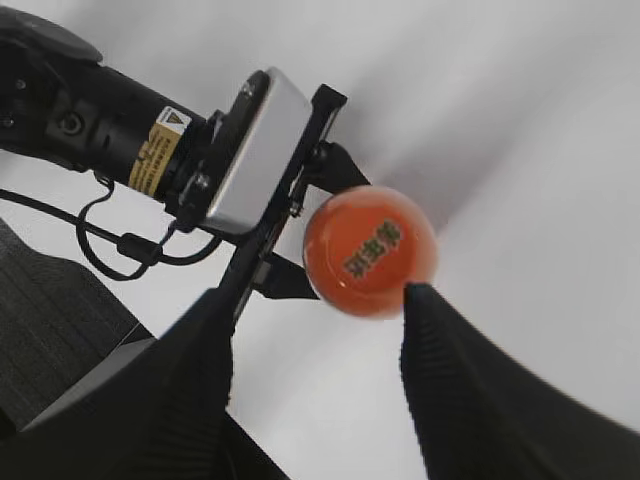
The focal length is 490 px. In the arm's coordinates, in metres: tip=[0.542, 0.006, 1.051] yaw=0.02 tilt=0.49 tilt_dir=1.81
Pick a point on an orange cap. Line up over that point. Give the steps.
Orange cap: at (370, 240)
Spot straight below the gripper: (335, 294)
Error right in the image ≈ 0.014 m
Error up in the image ≈ 0.021 m
Image right, in the arm's axes = (cos(yaw), sin(yaw)) = (cos(0.02), sin(0.02)) = (1.000, 0.020)
Image up, in the arm's axes = (-sin(yaw), cos(yaw)) = (-0.020, 1.000)
Move = error right × image right + error up × image up = 0.014 × (1.000, 0.020) + 0.021 × (-0.020, 1.000) = (0.014, 0.021) m
Target = tip + move = (0.542, 0.006) + (0.014, 0.021) = (0.556, 0.027) m
Length of the move = √(0.014² + 0.021²) = 0.025 m
Lined up already (within 0.02 m)? 0.025 ≥ 0.02, so no
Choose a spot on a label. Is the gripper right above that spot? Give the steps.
Label: at (154, 155)
Spot straight below the gripper: (335, 294)
Error right in the image ≈ -0.100 m
Error up in the image ≈ 0.068 m
Image right, in the arm's axes = (cos(yaw), sin(yaw)) = (cos(0.02), sin(0.02)) = (1.000, 0.020)
Image up, in the arm's axes = (-sin(yaw), cos(yaw)) = (-0.020, 1.000)
Move = error right × image right + error up × image up = -0.100 × (1.000, 0.020) + 0.068 × (-0.020, 1.000) = (-0.101, 0.066) m
Target = tip + move = (0.542, 0.006) + (-0.101, 0.066) = (0.441, 0.072) m
Length of the move = √((-0.101)² + 0.066²) = 0.121 m
Lined up (within 0.02 m)? 0.121 ≥ 0.02, so no
